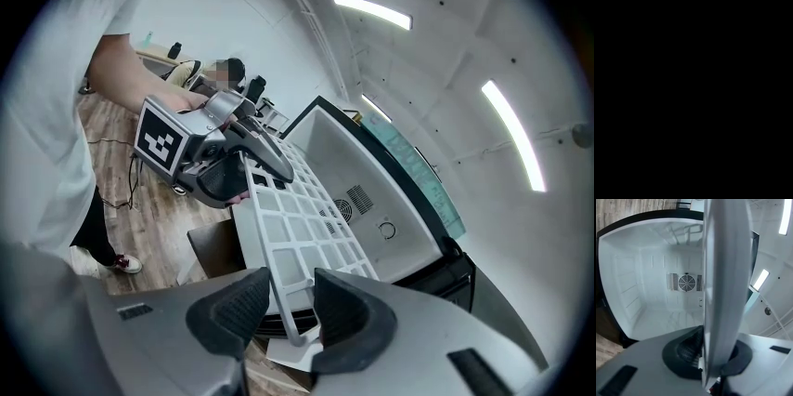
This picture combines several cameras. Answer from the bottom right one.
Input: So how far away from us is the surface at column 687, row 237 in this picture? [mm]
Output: 177 mm
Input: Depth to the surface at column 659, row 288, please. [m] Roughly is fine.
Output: 0.37 m
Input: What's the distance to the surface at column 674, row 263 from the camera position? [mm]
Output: 310 mm
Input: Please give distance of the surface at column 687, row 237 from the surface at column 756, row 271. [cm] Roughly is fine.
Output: 332 cm
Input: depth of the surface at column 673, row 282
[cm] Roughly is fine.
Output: 35 cm
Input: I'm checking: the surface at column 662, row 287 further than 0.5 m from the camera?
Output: No
